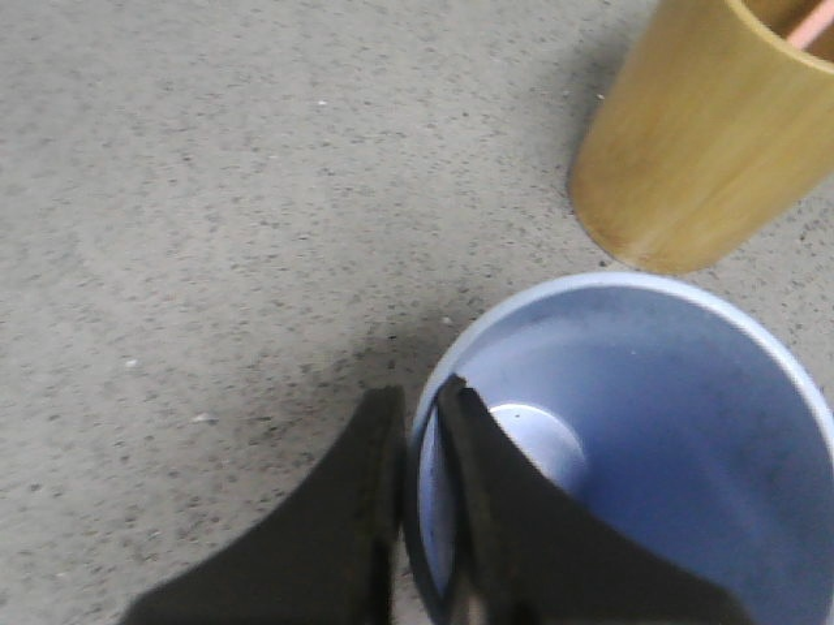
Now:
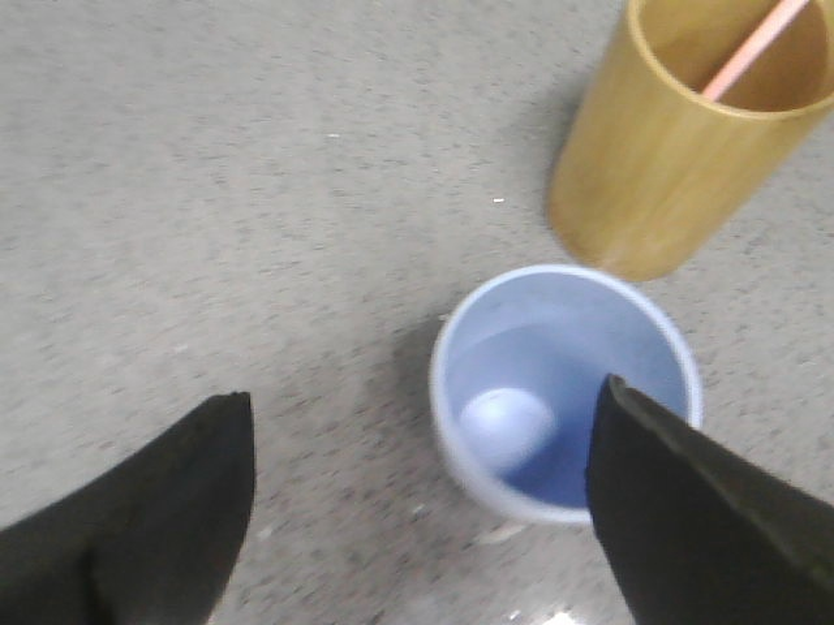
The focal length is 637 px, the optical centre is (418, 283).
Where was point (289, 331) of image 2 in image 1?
[264, 339]
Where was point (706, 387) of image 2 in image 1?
hidden
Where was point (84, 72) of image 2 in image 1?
[26, 30]
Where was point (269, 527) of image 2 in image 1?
hidden
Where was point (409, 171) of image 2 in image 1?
[409, 145]
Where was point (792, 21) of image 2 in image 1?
out of view
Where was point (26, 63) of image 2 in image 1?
out of view
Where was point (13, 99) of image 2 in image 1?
out of view
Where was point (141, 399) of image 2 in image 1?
[85, 422]
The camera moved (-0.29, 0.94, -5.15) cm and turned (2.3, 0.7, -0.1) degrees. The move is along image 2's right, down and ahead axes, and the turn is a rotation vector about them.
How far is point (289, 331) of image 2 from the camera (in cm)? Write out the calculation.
In image 1: (264, 339)
Lens distortion: small
With the camera's turn undone = (264, 339) rotated by (-2.3, -0.7, 0.1) degrees = (255, 365)
Parallax in x = 255 - 289 = -34 px
Pixels from centre = 255 - 418 = -163 px
Depth = (focal length × move right - pixels from centre × move ahead) / parallax = (637 × (-0.29) - (-163) × (-5.15)) / (-34) = (-184.73 - 839.45) / (-34) = -1024.18 / (-34) = 30.1 cm
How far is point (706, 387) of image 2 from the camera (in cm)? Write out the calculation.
In image 1: hidden, so can't triangulate
Estimated depth ≈ 29.9 cm
